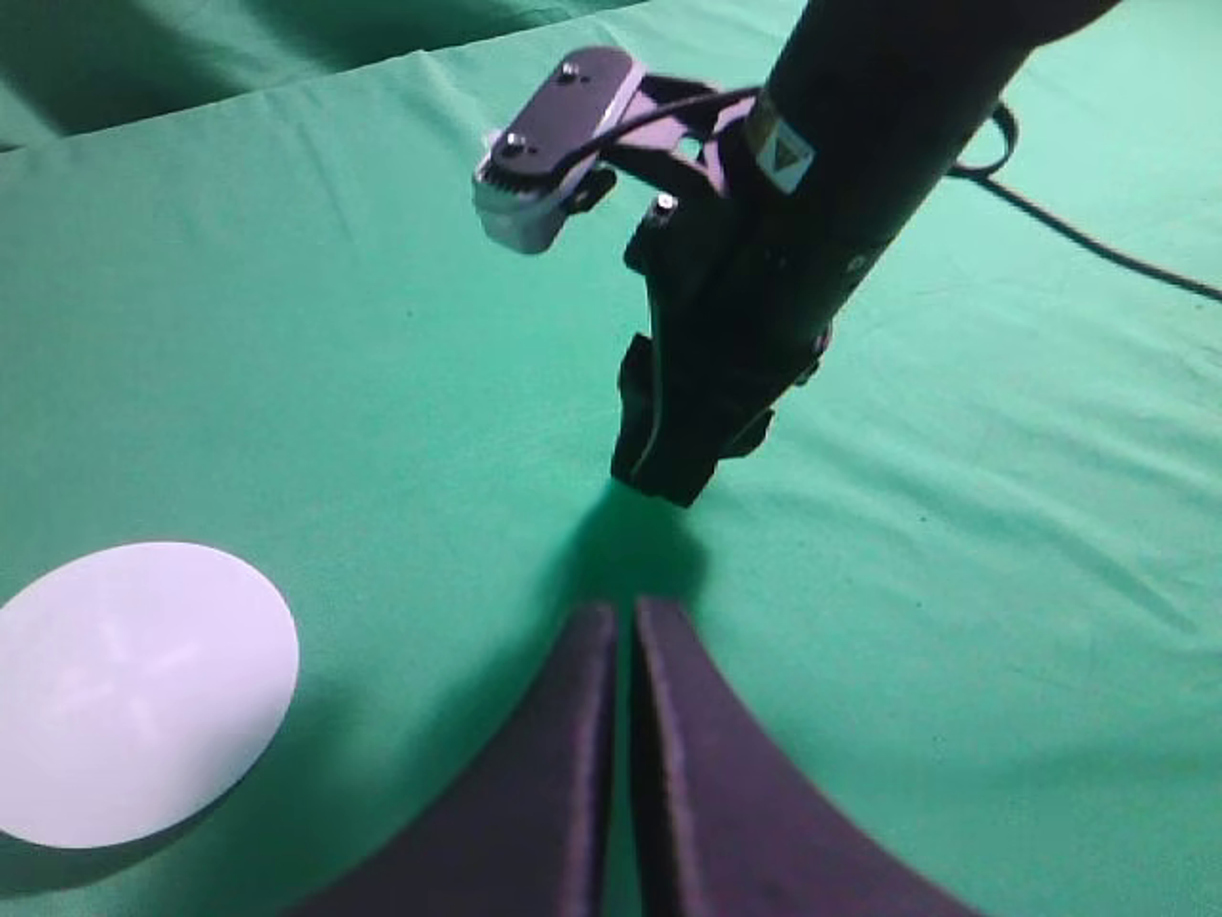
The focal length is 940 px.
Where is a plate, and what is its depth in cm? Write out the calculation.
Pixel: (134, 690)
Edges: (149, 543), (149, 845)
Size in pixels = 845 - 543 = 302 px
Actual size ≈ 11.8 cm
Depth = focal length · actual size / size in pixels = 940 · 11.8 / 302 = 36.7 cm
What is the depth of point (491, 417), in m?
0.439
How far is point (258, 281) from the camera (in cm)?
50.8
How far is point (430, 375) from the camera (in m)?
0.458
